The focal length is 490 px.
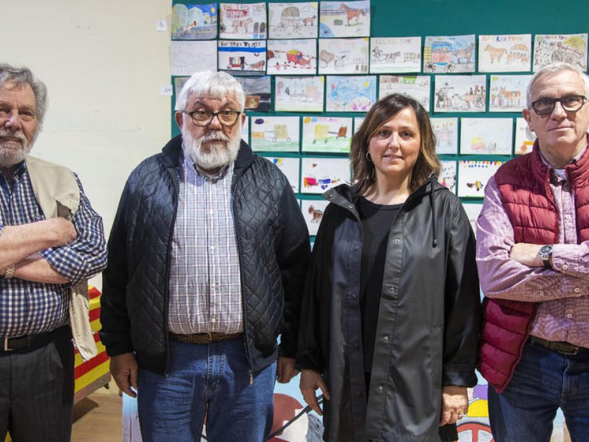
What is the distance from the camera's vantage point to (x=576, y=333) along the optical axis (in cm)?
146

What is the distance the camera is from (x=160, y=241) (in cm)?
165

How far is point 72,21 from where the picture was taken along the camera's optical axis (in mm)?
3360

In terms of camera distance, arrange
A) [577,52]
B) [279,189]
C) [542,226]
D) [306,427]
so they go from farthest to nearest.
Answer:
1. [577,52]
2. [306,427]
3. [279,189]
4. [542,226]

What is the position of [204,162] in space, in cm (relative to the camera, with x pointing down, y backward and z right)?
(-21, -173, -32)

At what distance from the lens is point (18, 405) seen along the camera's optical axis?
152 centimetres

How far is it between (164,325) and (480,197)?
2311 millimetres

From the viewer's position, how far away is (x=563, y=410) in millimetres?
1558

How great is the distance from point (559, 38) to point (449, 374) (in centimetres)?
247

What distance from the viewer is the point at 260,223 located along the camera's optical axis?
1.72 metres

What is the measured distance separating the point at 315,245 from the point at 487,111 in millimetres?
1962

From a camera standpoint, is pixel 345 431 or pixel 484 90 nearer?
pixel 345 431

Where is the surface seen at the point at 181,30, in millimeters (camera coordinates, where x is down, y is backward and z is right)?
(-1295, -3304, -769)

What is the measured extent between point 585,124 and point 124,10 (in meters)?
2.98

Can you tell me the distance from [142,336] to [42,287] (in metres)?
0.36

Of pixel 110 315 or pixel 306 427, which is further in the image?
pixel 306 427

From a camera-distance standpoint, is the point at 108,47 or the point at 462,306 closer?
the point at 462,306

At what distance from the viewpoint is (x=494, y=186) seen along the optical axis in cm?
168

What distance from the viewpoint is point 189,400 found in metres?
1.67

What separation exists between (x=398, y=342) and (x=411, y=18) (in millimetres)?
2375

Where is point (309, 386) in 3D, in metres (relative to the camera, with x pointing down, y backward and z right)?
(0.58, -1.72, 0.05)

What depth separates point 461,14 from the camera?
3129 millimetres

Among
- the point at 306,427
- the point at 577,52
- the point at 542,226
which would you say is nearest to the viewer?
the point at 542,226
